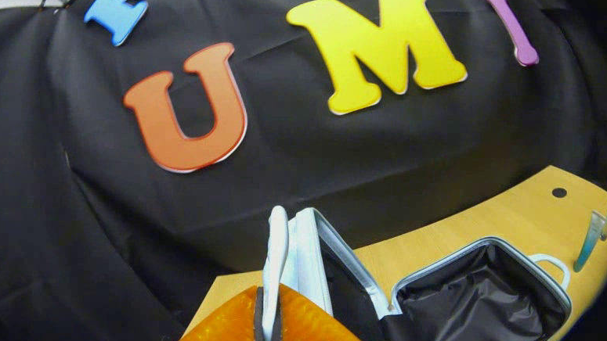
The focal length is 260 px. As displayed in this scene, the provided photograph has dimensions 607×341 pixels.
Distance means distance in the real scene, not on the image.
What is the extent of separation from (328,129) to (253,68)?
0.205m

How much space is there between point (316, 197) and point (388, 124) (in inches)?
9.31

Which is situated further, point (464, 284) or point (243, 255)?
point (243, 255)

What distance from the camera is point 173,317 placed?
1.871 feet

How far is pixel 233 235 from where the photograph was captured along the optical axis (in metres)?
0.567

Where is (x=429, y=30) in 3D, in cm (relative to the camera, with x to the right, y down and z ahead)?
(28.3, -34.1, 40.2)

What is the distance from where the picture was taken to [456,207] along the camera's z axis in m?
0.558

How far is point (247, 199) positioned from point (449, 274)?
0.440 meters

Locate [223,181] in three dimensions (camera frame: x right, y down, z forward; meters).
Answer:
(-0.173, 0.026, 0.520)

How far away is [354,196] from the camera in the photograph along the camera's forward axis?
1.779ft

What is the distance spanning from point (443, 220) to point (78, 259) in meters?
0.938

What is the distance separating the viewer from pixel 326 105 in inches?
18.93

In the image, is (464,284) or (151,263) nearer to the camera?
(464,284)

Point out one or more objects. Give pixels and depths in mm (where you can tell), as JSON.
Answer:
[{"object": "suitcase", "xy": [475, 310]}, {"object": "wooden table", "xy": [475, 224], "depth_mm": 458}]

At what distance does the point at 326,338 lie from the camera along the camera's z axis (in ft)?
0.248

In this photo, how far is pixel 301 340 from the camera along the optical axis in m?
0.074

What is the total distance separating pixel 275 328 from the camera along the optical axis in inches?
3.24
